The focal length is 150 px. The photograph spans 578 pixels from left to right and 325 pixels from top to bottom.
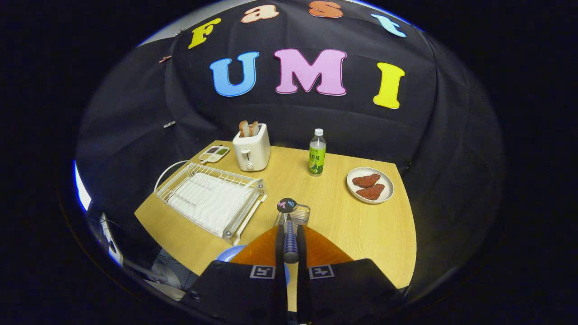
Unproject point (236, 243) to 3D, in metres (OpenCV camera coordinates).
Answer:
(-0.162, 0.245, 0.351)

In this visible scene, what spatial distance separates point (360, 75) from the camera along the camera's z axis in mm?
511

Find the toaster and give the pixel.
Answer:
(251, 149)

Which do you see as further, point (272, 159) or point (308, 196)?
point (272, 159)

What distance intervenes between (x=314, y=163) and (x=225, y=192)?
1.182 feet

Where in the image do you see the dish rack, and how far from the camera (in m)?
[212,198], 0.479 m

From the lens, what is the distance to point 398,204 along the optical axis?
0.427 meters

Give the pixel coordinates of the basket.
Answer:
(299, 214)

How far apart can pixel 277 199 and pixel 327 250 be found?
41.8 centimetres

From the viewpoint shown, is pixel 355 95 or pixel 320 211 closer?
pixel 320 211

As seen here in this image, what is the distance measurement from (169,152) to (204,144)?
0.322 meters

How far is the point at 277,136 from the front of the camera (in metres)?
0.827

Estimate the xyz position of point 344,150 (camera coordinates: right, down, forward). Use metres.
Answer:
(0.293, -0.115, 0.807)

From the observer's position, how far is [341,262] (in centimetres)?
7.1

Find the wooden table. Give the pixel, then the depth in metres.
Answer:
[343, 216], 0.418 metres

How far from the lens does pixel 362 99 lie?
59.4 cm

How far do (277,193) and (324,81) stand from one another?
0.612 metres

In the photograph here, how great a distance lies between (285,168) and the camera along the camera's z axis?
2.102ft

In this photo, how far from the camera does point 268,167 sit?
65.1 centimetres

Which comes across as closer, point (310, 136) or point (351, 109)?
point (351, 109)

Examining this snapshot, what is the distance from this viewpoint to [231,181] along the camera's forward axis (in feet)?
1.846

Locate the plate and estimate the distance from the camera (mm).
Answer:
[228,254], 300 mm
